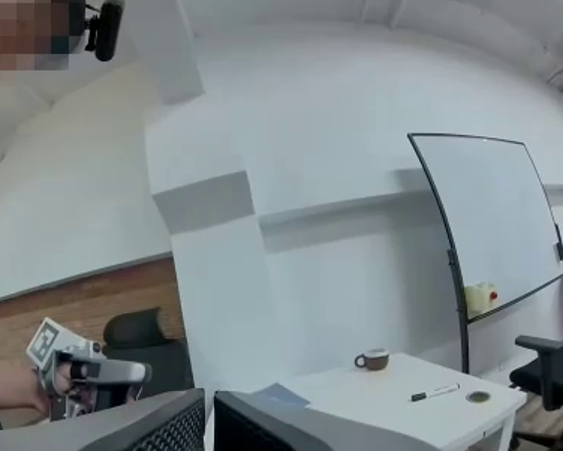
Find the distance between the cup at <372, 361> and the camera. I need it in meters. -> 0.750 m or so.
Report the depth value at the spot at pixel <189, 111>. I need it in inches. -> Its depth is about 39.0 in.
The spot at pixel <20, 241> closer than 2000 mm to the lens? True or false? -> true
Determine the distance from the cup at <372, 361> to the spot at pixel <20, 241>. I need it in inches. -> About 80.9 in.
